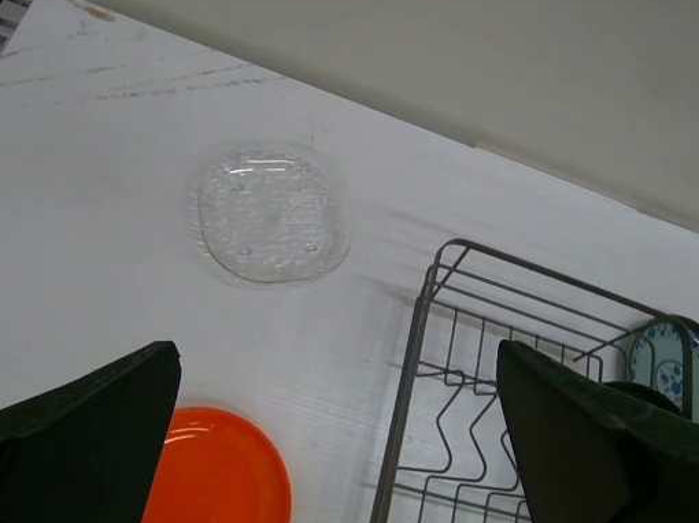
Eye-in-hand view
Input: How far should I advance the hand so its fingertips are level with the orange plate at (207, 508) in centimetres? A rough figure will do.
Output: 5
Input: Would a move to the left bring the gripper in line with the orange plate at (207, 508)? Answer yes or no.
Output: Yes.
